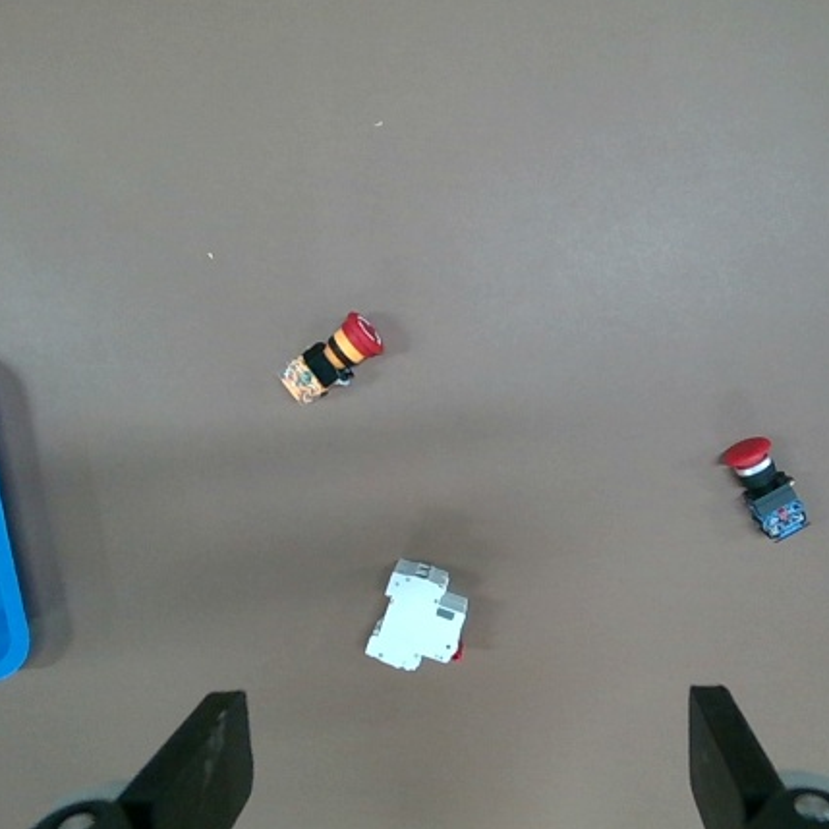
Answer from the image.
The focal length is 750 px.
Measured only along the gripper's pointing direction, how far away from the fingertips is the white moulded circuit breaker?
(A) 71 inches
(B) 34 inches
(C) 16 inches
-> (C) 16 inches
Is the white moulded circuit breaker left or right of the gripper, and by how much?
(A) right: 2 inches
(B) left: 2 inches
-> (B) left: 2 inches
